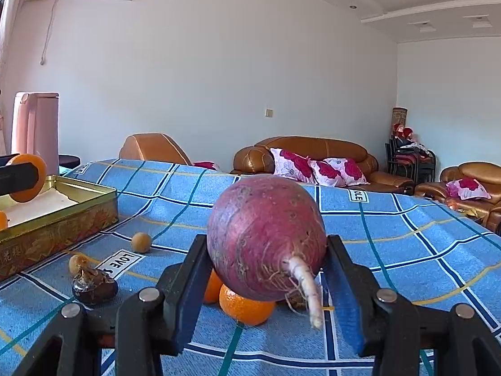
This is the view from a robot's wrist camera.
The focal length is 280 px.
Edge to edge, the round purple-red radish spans 44 mm.
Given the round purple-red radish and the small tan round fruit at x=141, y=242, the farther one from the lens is the small tan round fruit.
